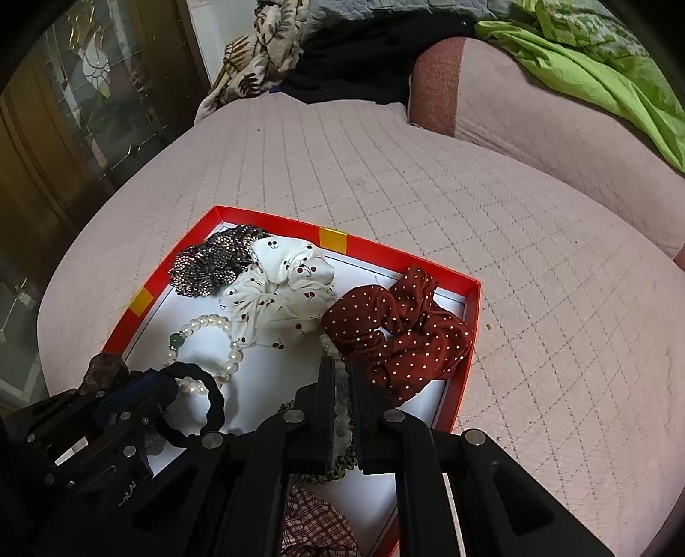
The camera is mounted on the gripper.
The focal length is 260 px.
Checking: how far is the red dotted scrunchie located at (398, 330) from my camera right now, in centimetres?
16.5 centimetres, roughly.

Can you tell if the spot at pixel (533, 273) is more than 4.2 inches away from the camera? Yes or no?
Yes.

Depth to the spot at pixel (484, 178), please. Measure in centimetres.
The camera is 29.2 centimetres from the spot at pixel (484, 178).

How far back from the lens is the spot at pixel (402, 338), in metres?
The depth is 0.158 metres.

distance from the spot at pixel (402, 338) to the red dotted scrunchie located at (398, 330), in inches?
About 0.3 inches apart.

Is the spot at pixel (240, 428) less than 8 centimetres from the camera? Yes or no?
No.

